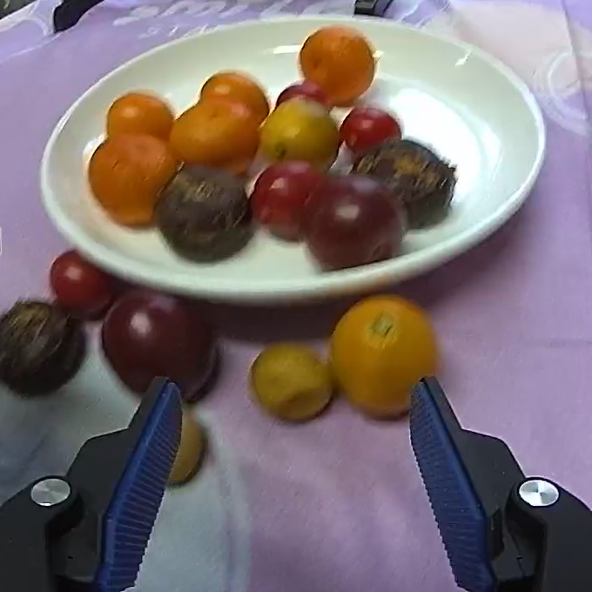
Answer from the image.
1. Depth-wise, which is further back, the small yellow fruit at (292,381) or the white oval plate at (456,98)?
It's the white oval plate.
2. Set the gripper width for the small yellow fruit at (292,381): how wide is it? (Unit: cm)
Close to 2.8 cm.
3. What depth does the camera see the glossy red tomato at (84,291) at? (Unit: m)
About 0.204 m.
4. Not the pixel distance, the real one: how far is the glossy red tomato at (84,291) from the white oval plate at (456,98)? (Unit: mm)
The distance is about 227 mm.
